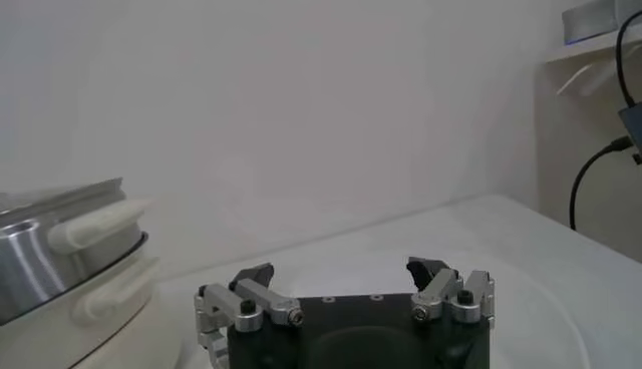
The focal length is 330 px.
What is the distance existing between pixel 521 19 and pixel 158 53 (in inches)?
23.62

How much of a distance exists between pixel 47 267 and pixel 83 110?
0.446 meters

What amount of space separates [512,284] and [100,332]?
388 millimetres

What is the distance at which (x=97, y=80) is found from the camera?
578 mm

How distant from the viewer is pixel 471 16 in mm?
523

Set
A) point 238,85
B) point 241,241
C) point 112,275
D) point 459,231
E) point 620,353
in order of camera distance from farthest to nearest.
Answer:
point 241,241, point 238,85, point 459,231, point 112,275, point 620,353

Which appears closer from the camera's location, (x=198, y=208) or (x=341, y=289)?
(x=341, y=289)

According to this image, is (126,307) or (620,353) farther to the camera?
(126,307)

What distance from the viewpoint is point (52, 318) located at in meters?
0.258

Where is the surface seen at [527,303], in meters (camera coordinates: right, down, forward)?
(0.184, 0.102, 0.296)

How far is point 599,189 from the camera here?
1.819ft

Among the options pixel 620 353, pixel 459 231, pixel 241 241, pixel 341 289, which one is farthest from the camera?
pixel 241 241

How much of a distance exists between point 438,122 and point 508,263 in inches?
11.04

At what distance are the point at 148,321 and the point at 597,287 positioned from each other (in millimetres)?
440

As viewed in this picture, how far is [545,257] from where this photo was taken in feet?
1.227

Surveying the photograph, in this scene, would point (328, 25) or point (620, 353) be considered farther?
point (328, 25)

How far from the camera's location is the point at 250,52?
55.4cm

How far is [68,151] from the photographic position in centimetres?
61.7

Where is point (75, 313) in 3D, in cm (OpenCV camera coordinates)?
(-19.8, 9.8, 26.1)

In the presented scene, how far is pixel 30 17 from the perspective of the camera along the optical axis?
21.78 inches

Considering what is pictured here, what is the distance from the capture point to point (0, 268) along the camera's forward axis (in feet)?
0.791

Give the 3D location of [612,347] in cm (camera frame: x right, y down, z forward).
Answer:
(21.3, 11.5, 24.1)

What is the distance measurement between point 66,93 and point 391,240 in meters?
0.628
